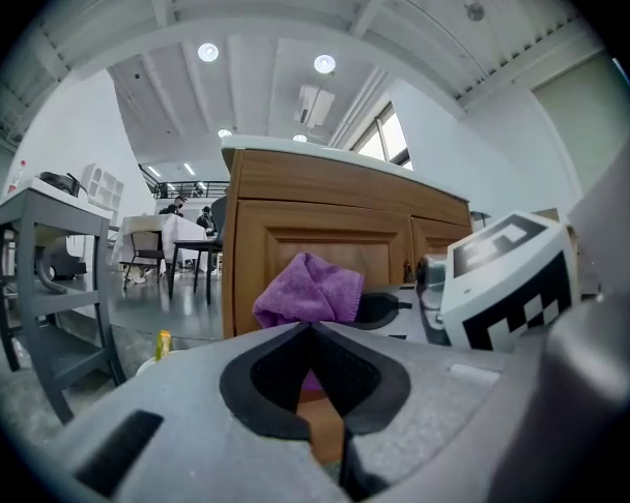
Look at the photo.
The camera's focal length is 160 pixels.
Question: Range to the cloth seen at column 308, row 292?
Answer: 5.2 inches

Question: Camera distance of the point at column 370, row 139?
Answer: 162.7 inches

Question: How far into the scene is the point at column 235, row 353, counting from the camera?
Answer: 2.5 inches

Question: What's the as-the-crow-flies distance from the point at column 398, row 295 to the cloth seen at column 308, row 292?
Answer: 3.2 inches

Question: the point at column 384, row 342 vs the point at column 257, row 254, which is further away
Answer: the point at column 257, row 254

